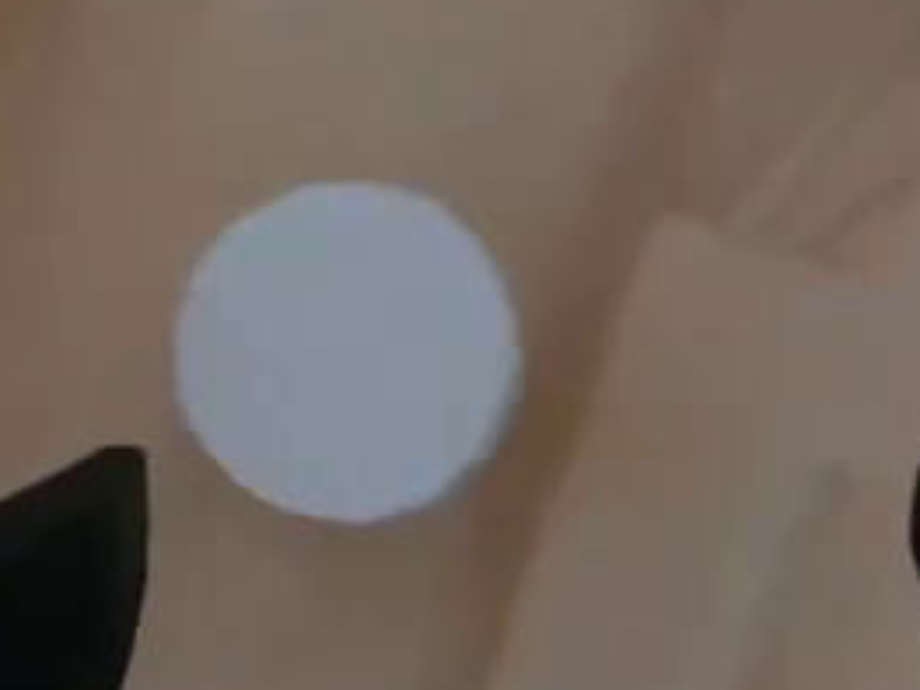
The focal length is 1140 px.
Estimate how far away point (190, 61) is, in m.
0.215
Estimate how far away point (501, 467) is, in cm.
21.7
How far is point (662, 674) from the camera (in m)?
0.218
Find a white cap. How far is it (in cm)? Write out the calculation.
Pixel: (344, 352)
Opposite edges: (173, 353), (519, 353)
Span in pixels = 519 - 173 = 346 px
Actual span ≈ 4.5 cm
Distance from the camera = focal length * actual span / span in pixels = 1140 * 4.5 / 346 = 14.8 cm
